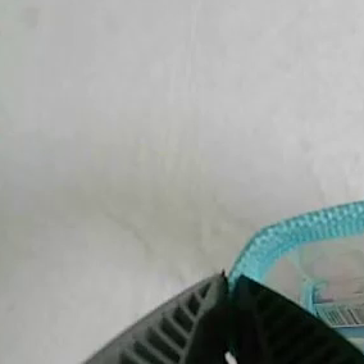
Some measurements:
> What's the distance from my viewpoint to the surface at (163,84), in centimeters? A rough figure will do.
32 centimeters
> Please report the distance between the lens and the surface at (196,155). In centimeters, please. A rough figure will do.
31 centimeters
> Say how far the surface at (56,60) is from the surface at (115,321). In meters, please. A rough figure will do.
0.15 meters
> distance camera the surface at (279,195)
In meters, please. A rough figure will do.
0.29 meters
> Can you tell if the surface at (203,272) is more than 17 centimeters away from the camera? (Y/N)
Y
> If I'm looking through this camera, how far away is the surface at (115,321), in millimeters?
306 millimeters
